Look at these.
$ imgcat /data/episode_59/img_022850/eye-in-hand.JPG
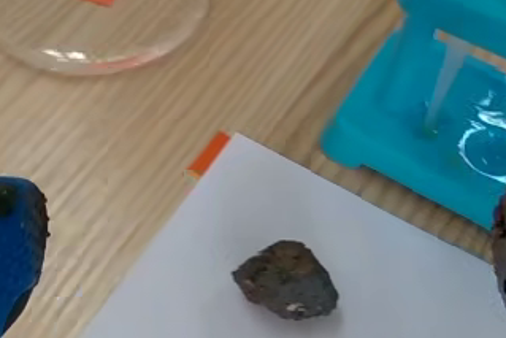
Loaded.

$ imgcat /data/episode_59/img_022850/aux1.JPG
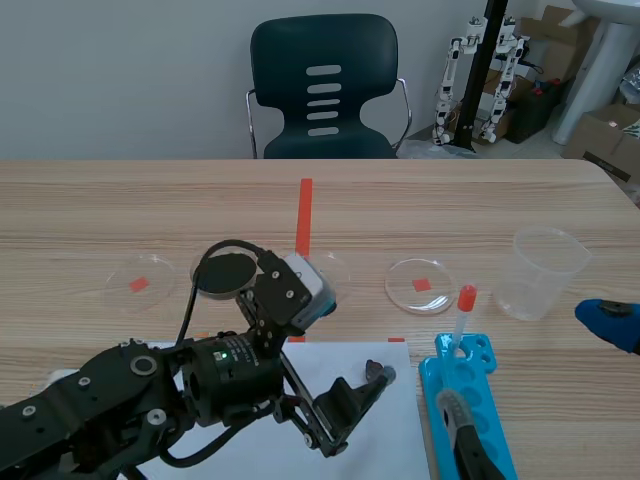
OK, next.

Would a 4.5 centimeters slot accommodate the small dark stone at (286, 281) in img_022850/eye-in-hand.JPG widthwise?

yep

